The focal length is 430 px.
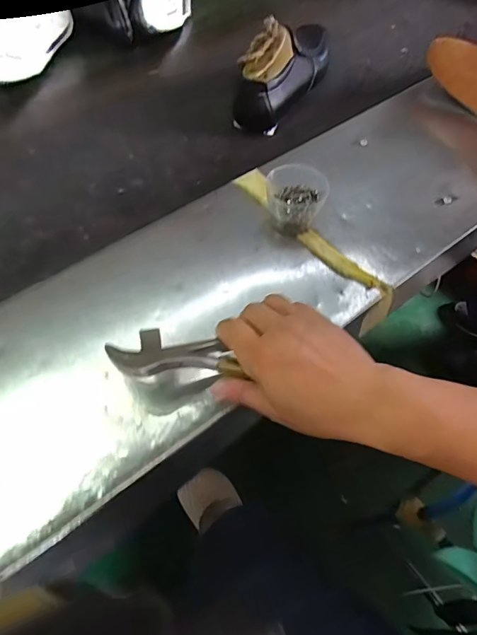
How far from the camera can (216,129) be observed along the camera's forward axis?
2.062 feet

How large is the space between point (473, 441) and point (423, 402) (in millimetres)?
37

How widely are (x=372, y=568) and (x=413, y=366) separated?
0.549 m

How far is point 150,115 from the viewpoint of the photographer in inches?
25.62

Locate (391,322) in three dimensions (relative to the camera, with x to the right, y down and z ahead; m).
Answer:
(0.446, 0.013, 1.251)

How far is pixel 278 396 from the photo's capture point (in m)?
0.304

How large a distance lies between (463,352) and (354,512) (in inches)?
20.76

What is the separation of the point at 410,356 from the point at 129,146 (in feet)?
3.030

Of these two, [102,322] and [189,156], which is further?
[189,156]

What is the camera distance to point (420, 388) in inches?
11.24

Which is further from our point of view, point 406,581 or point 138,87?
point 406,581

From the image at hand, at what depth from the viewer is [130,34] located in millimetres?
724

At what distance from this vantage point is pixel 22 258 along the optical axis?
1.638ft

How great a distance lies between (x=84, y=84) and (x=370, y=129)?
469 mm

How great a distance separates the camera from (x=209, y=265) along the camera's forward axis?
441 millimetres

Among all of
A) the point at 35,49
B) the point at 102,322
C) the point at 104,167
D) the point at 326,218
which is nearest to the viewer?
the point at 102,322

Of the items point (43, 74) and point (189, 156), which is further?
point (43, 74)

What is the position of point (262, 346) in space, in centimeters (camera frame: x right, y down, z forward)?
(1.7, 2.1, 31.2)

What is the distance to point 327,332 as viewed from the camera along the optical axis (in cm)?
30.9

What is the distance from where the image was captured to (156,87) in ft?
2.281

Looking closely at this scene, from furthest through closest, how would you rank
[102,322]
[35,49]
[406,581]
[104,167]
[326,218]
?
[406,581] → [35,49] → [104,167] → [326,218] → [102,322]

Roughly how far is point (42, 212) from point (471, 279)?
1.068 m

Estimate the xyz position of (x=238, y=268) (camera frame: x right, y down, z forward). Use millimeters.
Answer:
(0, -50, 439)
